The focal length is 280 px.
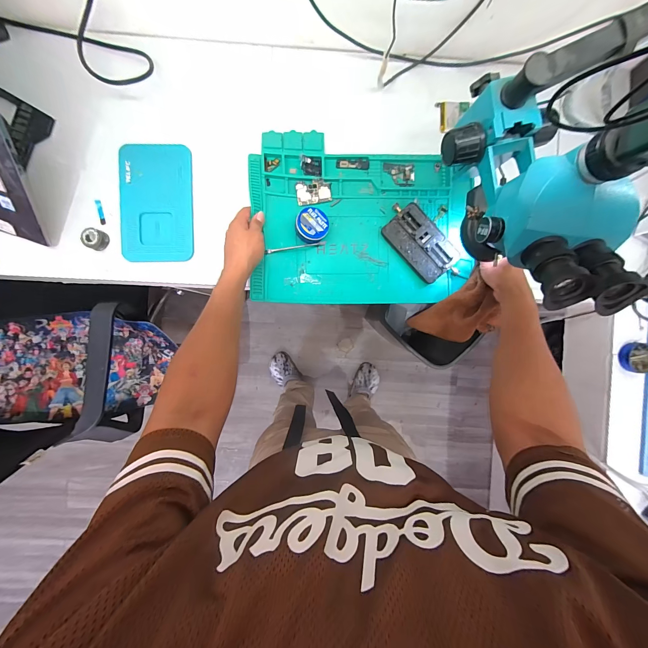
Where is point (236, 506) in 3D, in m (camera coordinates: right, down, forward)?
(-0.082, 0.170, 0.262)

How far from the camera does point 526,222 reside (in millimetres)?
307

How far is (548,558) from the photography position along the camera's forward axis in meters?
0.204

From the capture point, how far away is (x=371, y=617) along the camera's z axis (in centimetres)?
16.6

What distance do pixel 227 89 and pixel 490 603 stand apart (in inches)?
34.72

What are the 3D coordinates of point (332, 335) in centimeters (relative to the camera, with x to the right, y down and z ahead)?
(3.9, 5.4, 135.1)

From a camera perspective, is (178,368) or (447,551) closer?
(447,551)

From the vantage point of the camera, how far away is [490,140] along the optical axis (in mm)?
376

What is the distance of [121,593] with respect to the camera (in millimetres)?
165

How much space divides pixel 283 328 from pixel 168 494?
112.2 centimetres

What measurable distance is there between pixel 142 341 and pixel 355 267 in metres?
0.656

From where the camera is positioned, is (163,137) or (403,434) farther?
(403,434)

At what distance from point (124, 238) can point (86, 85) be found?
0.327 metres

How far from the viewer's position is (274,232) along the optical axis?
1.781 feet

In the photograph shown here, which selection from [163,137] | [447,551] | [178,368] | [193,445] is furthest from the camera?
[163,137]

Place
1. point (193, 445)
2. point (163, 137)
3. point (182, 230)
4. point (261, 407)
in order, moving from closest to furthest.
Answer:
point (193, 445)
point (182, 230)
point (163, 137)
point (261, 407)

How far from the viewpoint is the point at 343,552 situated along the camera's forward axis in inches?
8.48

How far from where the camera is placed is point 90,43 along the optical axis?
492 mm

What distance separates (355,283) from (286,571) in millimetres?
466

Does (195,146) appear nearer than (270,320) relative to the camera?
Yes

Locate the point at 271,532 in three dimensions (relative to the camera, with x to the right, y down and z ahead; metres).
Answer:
(-0.042, 0.166, 0.223)

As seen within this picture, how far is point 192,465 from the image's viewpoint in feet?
0.888

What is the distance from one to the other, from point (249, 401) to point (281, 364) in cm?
24.8
